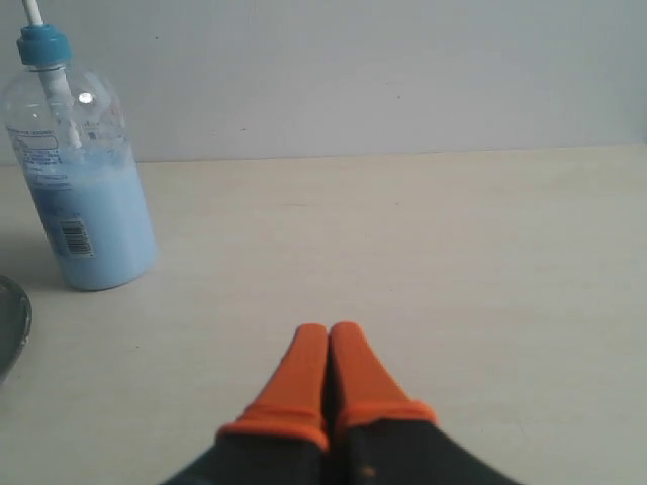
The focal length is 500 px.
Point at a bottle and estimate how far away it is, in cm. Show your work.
Pixel: (62, 110)
Endpoints: (33, 26), (119, 284)
Apparent span = √((119 − 33)² + (284 − 26)²) = 272 px
Physical span ≈ 22.3 cm
Depth = focal length × physical span / apparent span = 500 × 22.3 / 272 = 41.0 cm
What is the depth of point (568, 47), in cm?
61.8
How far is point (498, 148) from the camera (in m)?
0.69
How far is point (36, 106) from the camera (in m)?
0.38
